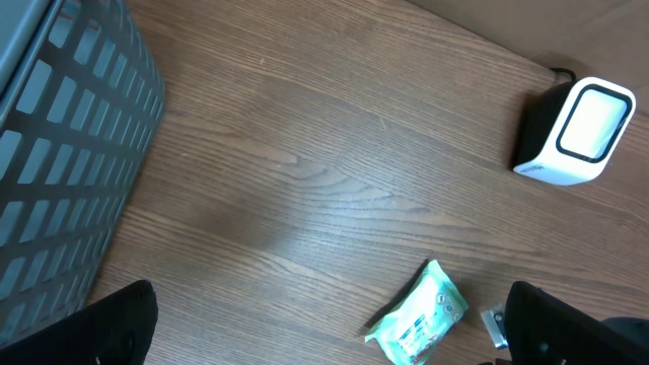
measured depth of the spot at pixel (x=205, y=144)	0.397 m
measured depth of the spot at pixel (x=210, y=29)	0.405 m
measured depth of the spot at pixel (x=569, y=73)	0.473 m
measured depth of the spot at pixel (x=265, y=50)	0.414 m
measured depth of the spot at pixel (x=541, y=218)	0.462 m
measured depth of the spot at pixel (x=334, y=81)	0.426 m
